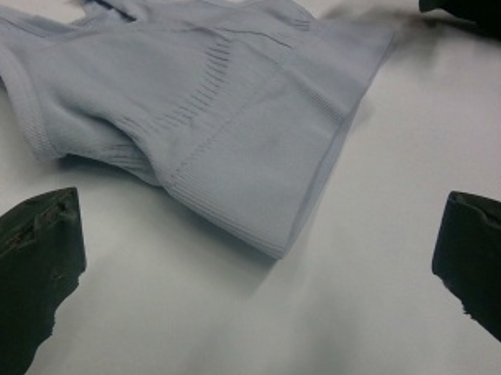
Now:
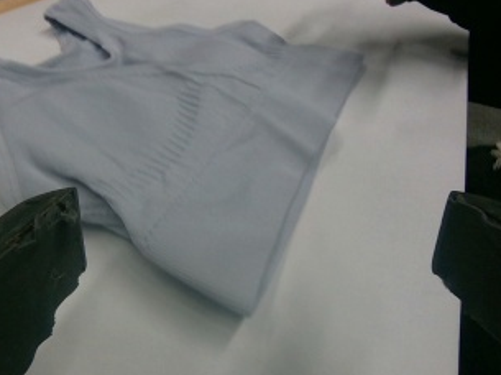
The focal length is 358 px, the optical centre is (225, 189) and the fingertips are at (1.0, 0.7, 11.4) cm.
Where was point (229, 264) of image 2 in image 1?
[260, 206]
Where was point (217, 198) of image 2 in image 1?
[246, 146]
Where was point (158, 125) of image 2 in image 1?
[186, 76]
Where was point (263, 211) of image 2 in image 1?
[294, 164]
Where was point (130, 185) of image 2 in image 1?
[157, 125]
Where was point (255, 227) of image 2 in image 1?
[285, 178]
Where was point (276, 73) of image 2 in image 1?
[306, 41]
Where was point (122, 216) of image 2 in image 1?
[148, 152]
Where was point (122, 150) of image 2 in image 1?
[149, 95]
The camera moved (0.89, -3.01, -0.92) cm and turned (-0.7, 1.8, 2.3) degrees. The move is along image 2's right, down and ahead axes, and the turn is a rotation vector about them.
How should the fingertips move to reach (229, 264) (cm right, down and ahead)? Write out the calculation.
Match in image 1: (260, 206)
Lens distortion: small
Corrected for the turn = (260, 206) rotated by (0.7, -1.8, -2.3) degrees = (249, 200)
Disparity in y = 200 − 264 = -64 px
Pixels from centre = 200 − 189 = 11 px
Depth = (focal length × move down − pixels from centre × move ahead) / disparity = (358 × (-3.01) − 11 × (-0.92)) / (-64) = (-1077.58 − (-10.12)) / (-64) = -1067.46 / (-64) = 16.7 cm
Right of the camera = (x − centre x) × depth / focal length = (229 − 225) × 16.7 / 358 = 0.2 cm
Down from the camera = (y − centre y) × depth / focal length = (264 − 189) × 16.7 / 358 = 3.5 cm
From the fingertips = (right, down, depth) − fingertips = (0.2, 3.5, 16.7) − (1.0, 0.7, 11.4) = (-0.8, 2.8, 5.3) cm
Would closing now pinch that exact spot? no
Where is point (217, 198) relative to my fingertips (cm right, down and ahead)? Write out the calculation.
Match in image 1: (246, 146)
Lens distortion: small
Corrected for the turn = (246, 146) rotated by (0.7, -1.8, -2.3) degrees = (233, 141)
Disparity in y = 141 − 198 = -57 px
Pixels from centre = 141 − 189 = -48 px
Depth = (focal length × move down − pixels from centre × move ahead) / disparity = (358 × (-3.01) − (-48) × (-0.92)) / (-57) = (-1077.58 − 44.16) / (-57) = -1121.74 / (-57) = 19.7 cm
Right of the camera = (x − centre x) × depth / focal length = (217 − 225) × 19.7 / 358 = -0.4 cm
Down from the camera = (y − centre y) × depth / focal length = (198 − 189) × 19.7 / 358 = 0.5 cm
From the fingertips = (right, down, depth) − fingertips = (-0.4, 0.5, 19.7) − (1.0, 0.7, 11.4) = (-1.4, -0.2, 8.3) cm
Would closing now pinch that exact spot? no
